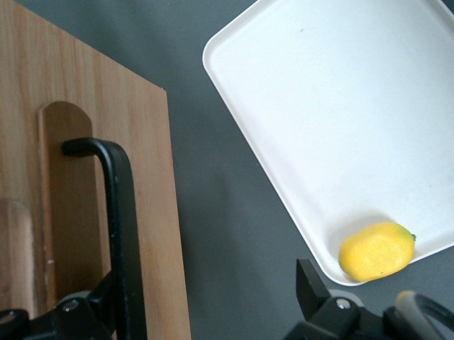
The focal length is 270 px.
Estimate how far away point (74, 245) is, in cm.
13.8
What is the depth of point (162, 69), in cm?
43.5
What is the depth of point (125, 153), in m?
0.140
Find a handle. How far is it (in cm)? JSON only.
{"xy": [123, 237], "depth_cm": 11.9}
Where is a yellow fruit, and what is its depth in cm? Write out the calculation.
Pixel: (380, 249)
Edges: (342, 269), (411, 234)
Span in pixels = sqrt((411 - 342)^2 + (269 - 234)^2) = 77 px
Actual span: about 8.2 cm
Distance from the camera = focal length * actual span / span in pixels = 270 * 8.2 / 77 = 28.8 cm
